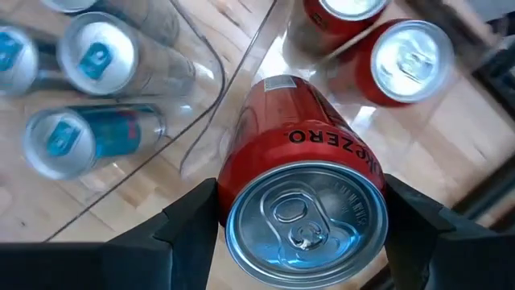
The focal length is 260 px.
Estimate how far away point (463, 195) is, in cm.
32.8
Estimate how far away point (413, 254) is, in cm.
6.9
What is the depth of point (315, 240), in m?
0.088
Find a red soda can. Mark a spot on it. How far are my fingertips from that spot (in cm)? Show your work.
Where the fingertips would meet: pixel (285, 191), depth ≈ 10.9 cm
Red soda can: pixel (394, 68), depth ≈ 18.2 cm
Forward = object depth − fingertip depth = 18.2 − 10.9 = 7.3 cm
Right of the fingertips ≈ 8.3 cm
Down from the fingertips ≈ -7.2 cm
Distance = √(forward² + right² + down²) = √(7.3² + 8.3² + (-7.2)²) = 13.2 cm
